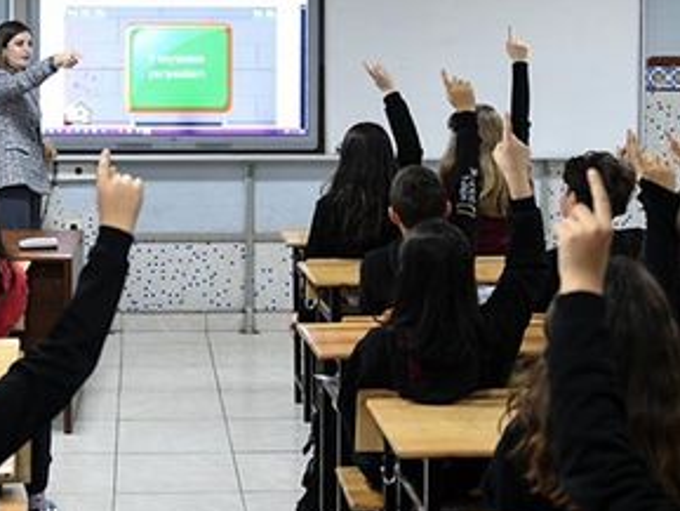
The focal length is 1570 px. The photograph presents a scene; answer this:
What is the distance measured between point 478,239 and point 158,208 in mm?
3306

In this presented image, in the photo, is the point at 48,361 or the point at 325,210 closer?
the point at 48,361

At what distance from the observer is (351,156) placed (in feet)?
18.5

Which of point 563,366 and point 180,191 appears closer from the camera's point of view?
point 563,366

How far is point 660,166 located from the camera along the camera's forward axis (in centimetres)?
371

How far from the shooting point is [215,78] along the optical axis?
8909 millimetres

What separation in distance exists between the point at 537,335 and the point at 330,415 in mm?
648

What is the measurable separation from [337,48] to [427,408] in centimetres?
548

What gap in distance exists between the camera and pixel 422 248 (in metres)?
3.71

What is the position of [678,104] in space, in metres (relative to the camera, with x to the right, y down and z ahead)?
(1.96, -0.88, 9.30)

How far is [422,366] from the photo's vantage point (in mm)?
3747

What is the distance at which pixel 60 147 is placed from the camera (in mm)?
8800

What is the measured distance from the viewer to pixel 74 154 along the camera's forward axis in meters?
8.81

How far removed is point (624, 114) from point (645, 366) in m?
6.68

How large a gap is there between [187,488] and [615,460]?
3.91m

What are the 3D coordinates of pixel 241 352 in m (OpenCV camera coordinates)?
(-0.52, 0.51, 8.25)

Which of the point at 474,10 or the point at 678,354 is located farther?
the point at 474,10

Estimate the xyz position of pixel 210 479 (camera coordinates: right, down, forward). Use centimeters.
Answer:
(-48, 83, 581)

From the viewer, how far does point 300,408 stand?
6956 millimetres

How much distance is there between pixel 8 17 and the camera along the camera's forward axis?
8.74 meters

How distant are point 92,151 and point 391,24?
185 centimetres

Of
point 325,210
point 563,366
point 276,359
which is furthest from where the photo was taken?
point 276,359

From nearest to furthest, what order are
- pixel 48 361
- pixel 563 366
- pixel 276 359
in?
pixel 563 366
pixel 48 361
pixel 276 359
